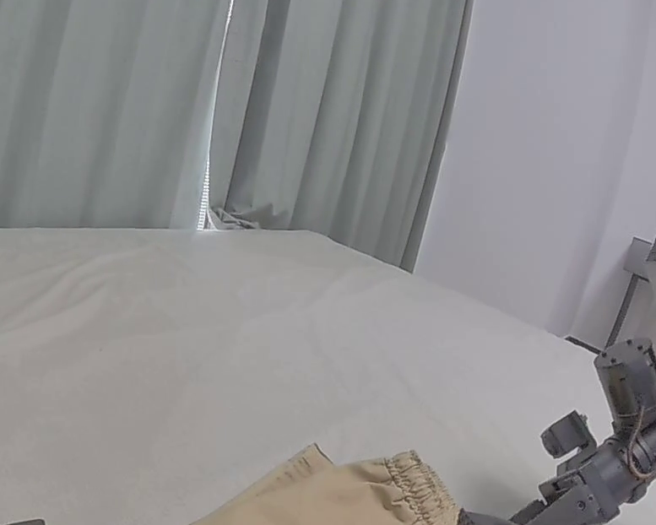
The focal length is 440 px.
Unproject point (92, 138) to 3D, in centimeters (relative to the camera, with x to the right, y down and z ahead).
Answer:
(-63.4, -35.7, 107.9)

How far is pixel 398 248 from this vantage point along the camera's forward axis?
2281 mm

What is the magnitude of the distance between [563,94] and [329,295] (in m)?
1.72

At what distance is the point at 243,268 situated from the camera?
41.28 inches

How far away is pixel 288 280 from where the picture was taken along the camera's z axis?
1042mm

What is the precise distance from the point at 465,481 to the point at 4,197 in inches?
46.84

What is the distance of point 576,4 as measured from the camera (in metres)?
1.86

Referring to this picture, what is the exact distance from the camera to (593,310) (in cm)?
237.5

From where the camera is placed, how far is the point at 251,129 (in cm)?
147.8

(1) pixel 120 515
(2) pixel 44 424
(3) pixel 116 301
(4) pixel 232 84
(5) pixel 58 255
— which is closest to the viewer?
(1) pixel 120 515

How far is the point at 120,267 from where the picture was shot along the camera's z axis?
0.84m

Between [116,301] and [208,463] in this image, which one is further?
[116,301]

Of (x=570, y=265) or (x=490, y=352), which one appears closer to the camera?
(x=490, y=352)

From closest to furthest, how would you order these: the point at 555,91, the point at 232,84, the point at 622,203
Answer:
1. the point at 232,84
2. the point at 555,91
3. the point at 622,203

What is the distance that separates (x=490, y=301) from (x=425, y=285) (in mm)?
1024

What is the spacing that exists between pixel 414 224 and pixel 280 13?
1308mm

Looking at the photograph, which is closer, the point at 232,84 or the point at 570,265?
the point at 232,84

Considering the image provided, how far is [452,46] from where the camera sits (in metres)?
2.13

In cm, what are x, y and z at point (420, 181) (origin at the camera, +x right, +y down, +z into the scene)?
(47.9, -41.8, 226.2)

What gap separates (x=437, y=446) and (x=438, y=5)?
2091 millimetres

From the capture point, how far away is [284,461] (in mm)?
405

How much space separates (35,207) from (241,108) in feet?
2.38

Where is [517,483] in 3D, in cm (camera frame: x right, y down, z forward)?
(23.0, 24.9, 46.4)
